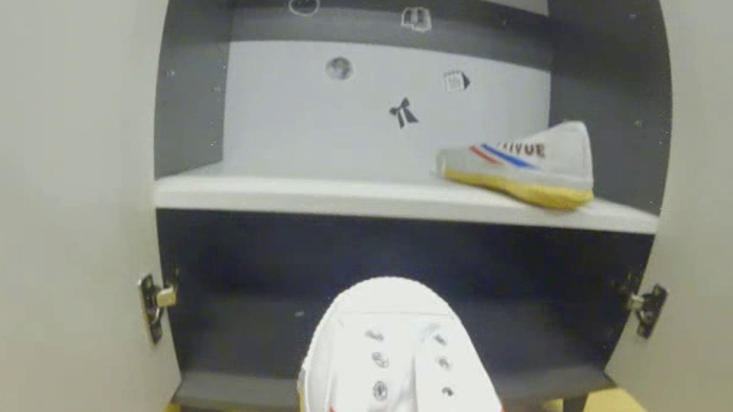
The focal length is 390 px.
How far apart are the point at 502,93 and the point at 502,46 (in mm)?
51

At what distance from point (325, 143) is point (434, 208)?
154 mm

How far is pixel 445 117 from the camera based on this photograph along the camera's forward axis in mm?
317

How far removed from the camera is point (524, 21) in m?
0.304

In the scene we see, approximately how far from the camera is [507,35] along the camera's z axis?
306mm

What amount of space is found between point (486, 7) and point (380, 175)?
206mm

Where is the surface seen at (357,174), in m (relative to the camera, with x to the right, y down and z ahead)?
(-0.007, -0.030, 0.320)

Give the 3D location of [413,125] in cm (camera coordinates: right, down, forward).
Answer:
(4.0, -7.7, 31.6)

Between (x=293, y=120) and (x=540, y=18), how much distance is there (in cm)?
26.3

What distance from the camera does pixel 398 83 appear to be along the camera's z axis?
306 mm

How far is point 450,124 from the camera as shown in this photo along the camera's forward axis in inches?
12.54

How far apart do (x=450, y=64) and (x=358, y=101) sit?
0.089 metres

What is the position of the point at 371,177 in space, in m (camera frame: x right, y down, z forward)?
(0.005, -0.028, 0.321)

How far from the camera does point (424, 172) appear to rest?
325 millimetres

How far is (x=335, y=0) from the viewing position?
282 millimetres

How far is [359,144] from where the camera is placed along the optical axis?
1.033 ft

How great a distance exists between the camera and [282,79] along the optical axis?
29.4 cm
